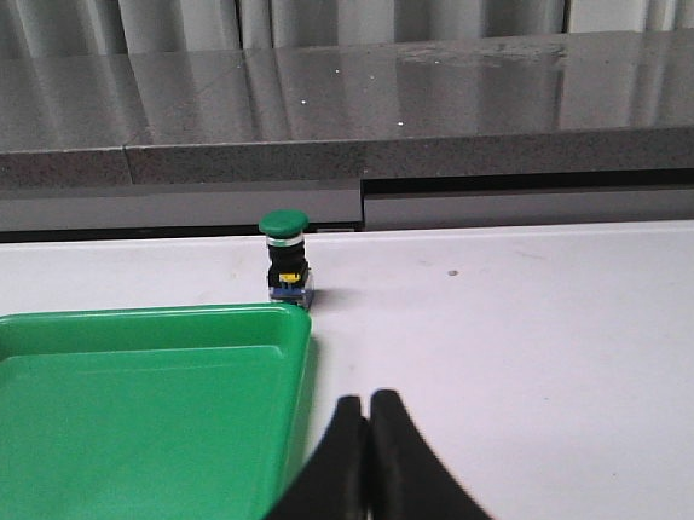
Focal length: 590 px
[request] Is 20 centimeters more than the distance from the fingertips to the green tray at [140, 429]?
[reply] no
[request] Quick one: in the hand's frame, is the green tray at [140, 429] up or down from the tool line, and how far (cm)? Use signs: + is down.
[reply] 14.8
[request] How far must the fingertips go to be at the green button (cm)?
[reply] 34.7
